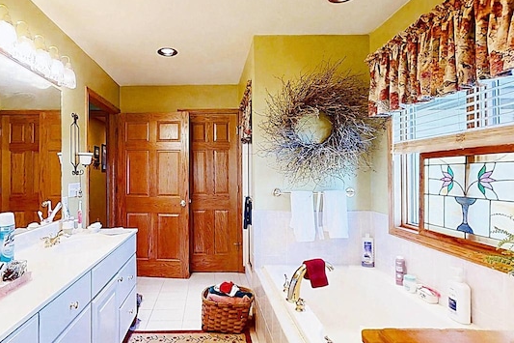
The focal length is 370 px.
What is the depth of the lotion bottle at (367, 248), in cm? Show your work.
Edge pixels: (368, 233), (367, 267)
Physical size ≈ 26.0 cm
Apparent size = √((368 − 367)² + (267 − 233)²) = 34 px
Distance from the camera = focal length × physical size / apparent size = 370 × 26.0 / 34 = 282.9 cm
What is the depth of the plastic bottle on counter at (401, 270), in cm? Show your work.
Edge pixels: (400, 256), (400, 285)
Physical size ≈ 19.4 cm
Apparent size = 285 − 256 = 29 px
Distance from the camera = focal length × physical size / apparent size = 370 × 19.4 / 29 = 247.5 cm
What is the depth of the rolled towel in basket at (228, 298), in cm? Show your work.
Edge pixels: (205, 298), (250, 300)
Physical size ≈ 36.4 cm
Apparent size = √((250 − 205)² + (300 − 298)²) = 45 px
Distance from the camera = focal length × physical size / apparent size = 370 × 36.4 / 45 = 299.3 cm
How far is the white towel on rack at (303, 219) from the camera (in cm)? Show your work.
Edge pixels: (303, 191), (302, 242)
Physical size ≈ 38.6 cm
Apparent size = √((303 − 302)² + (242 − 191)²) = 51 px
Distance from the camera = focal length × physical size / apparent size = 370 × 38.6 / 51 = 280.0 cm
